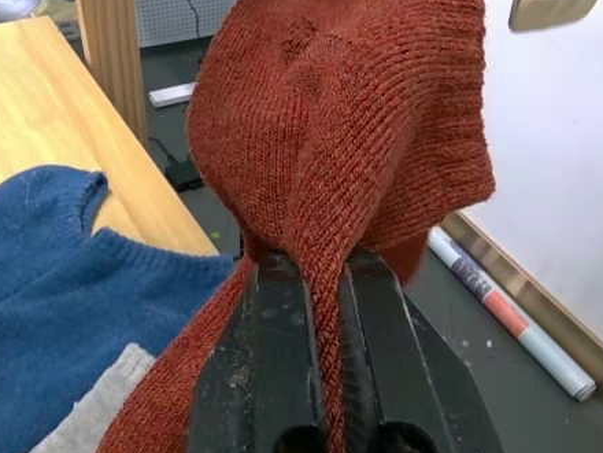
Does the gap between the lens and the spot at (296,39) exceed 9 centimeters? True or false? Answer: true
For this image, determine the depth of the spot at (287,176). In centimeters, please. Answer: 9.7 centimeters
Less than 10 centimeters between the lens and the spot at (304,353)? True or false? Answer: true
